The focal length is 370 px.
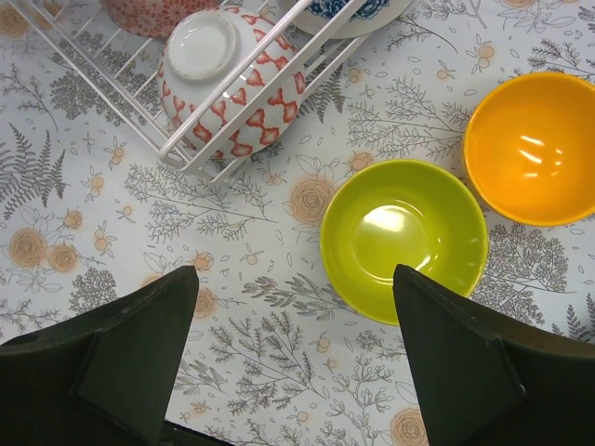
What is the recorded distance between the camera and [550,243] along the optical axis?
30.9cm

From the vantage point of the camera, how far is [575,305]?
305mm

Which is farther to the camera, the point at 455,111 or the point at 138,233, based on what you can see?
the point at 138,233

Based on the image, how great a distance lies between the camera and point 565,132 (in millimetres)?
279

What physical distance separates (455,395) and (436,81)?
30.3 cm

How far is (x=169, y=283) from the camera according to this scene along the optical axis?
0.12m

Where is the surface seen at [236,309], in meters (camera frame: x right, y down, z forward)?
(-0.056, 0.076, 0.337)

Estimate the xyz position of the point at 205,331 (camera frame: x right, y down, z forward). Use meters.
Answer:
(-0.086, 0.097, 0.339)

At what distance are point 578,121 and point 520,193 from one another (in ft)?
0.21

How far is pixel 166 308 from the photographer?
0.376ft

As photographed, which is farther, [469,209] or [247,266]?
[247,266]

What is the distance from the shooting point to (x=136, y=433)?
0.307ft

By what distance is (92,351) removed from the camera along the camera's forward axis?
2.91 inches

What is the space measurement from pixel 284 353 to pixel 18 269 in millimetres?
279

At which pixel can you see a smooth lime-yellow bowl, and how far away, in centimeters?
(404, 240), 28.9 centimeters

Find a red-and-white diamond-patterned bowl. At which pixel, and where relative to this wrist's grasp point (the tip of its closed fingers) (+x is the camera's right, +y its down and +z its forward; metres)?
[245,93], offset (-0.033, -0.107, 0.091)

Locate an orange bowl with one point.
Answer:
[532, 148]

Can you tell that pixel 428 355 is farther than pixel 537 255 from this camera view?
No

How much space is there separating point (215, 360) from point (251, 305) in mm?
62

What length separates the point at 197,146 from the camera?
264mm
